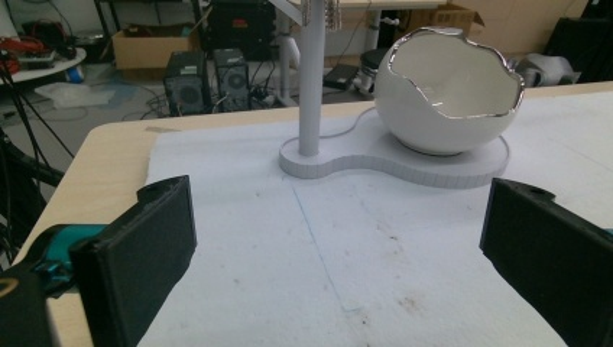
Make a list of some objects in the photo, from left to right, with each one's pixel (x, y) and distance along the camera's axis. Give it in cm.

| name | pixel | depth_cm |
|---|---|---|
| cardboard box | [152, 51] | 212.7 |
| black computer speaker | [185, 83] | 139.0 |
| black computer speaker | [232, 68] | 155.7 |
| white ceramic bowl | [440, 91] | 35.6 |
| cardboard box | [450, 15] | 215.9 |
| cardboard box | [515, 28] | 276.3 |

